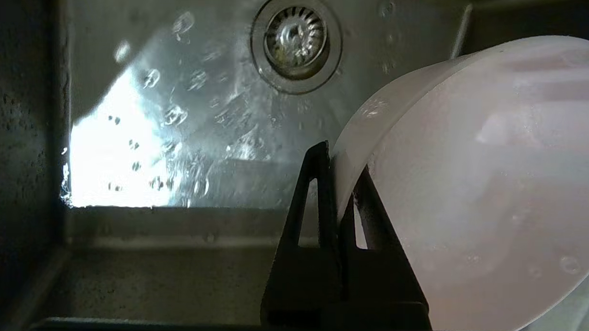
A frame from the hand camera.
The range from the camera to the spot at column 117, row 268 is 33.9 cm.
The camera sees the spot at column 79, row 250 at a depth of 34.6 cm.
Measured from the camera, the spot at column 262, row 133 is 38.9 cm away.
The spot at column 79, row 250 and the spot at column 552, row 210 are 42.1 cm apart.
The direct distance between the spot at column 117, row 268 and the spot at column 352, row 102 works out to 34.3 cm.
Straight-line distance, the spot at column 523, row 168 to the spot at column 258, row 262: 31.4 cm.
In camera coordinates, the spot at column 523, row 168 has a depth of 15.2 cm.
